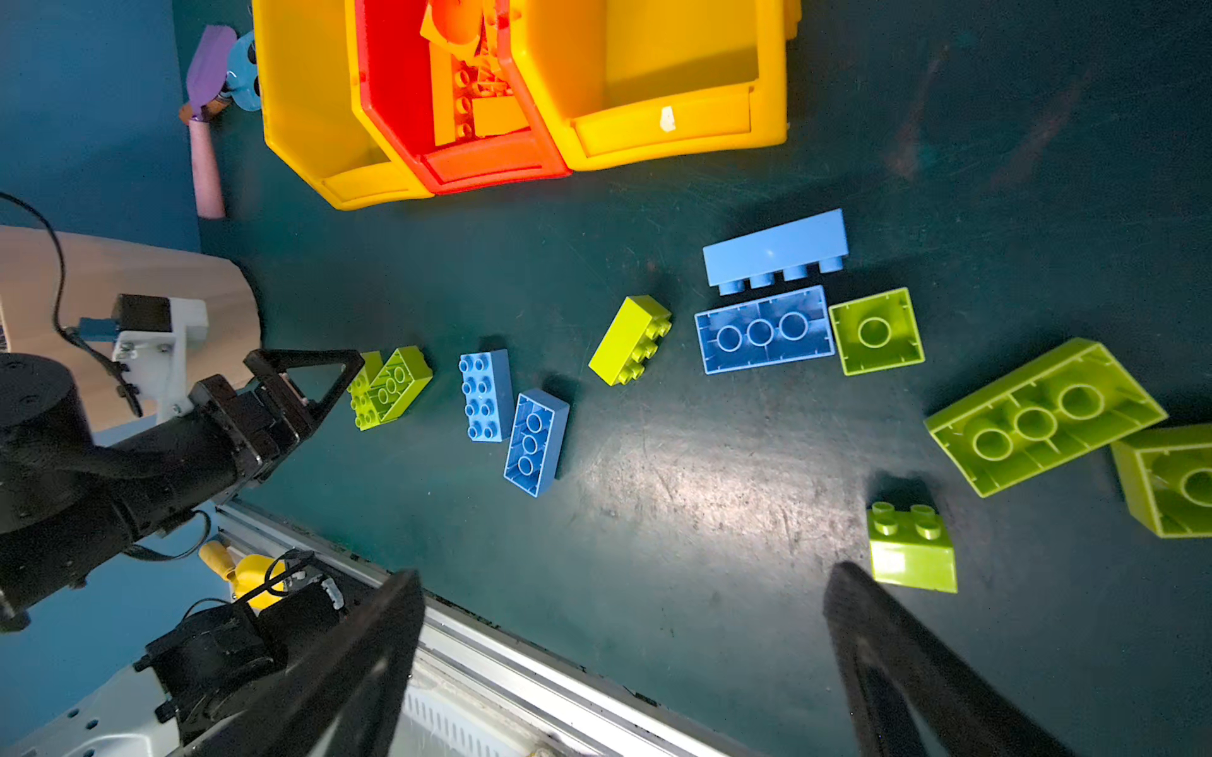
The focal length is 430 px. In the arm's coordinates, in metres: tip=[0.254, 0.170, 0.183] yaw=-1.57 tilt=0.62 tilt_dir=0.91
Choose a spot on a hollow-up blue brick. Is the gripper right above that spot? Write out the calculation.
Hollow-up blue brick: at (776, 329)
Spot straight below the gripper: (751, 415)
Error right in the picture ≈ 0.013 m
Error up in the picture ≈ 0.048 m
Picture right, in the arm's axes = (cos(yaw), sin(yaw)) = (cos(-1.57), sin(-1.57)) = (0.001, -1.000)
Picture up, in the arm's axes = (-sin(yaw), cos(yaw)) = (1.000, 0.001)
Move = error right * picture right + error up * picture up = 0.013 * (0.001, -1.000) + 0.048 * (1.000, 0.001) = (0.048, -0.013) m
Target = tip + move = (0.254, 0.170) + (0.048, -0.013) = (0.302, 0.157) m
Length of the move = sqrt(0.048^2 + (-0.013)^2) = 0.050 m
Lined up (within 0.02 m)? 0.050 >= 0.02, so no
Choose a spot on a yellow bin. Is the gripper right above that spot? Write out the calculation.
Yellow bin: at (650, 77)
Spot straight below the gripper: (751, 415)
Error right in the picture ≈ -0.062 m
Error up in the picture ≈ 0.183 m
Picture right, in the arm's axes = (cos(yaw), sin(yaw)) = (cos(-1.57), sin(-1.57)) = (0.001, -1.000)
Picture up, in the arm's axes = (-sin(yaw), cos(yaw)) = (1.000, 0.001)
Move = error right * picture right + error up * picture up = -0.062 * (0.001, -1.000) + 0.183 * (1.000, 0.001) = (0.183, 0.062) m
Target = tip + move = (0.254, 0.170) + (0.183, 0.062) = (0.437, 0.232) m
Length of the move = sqrt(0.183^2 + 0.062^2) = 0.193 m
Lined up (within 0.02 m)? 0.193 >= 0.02, so no
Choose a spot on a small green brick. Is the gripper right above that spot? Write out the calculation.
Small green brick: at (877, 335)
Spot straight below the gripper: (751, 415)
Error right in the picture ≈ 0.058 m
Error up in the picture ≈ 0.046 m
Picture right, in the arm's axes = (cos(yaw), sin(yaw)) = (cos(-1.57), sin(-1.57)) = (0.001, -1.000)
Picture up, in the arm's axes = (-sin(yaw), cos(yaw)) = (1.000, 0.001)
Move = error right * picture right + error up * picture up = 0.058 * (0.001, -1.000) + 0.046 * (1.000, 0.001) = (0.046, -0.058) m
Target = tip + move = (0.254, 0.170) + (0.046, -0.058) = (0.300, 0.112) m
Length of the move = sqrt(0.046^2 + (-0.058)^2) = 0.074 m
Lined up (within 0.02 m)? 0.074 >= 0.02, so no
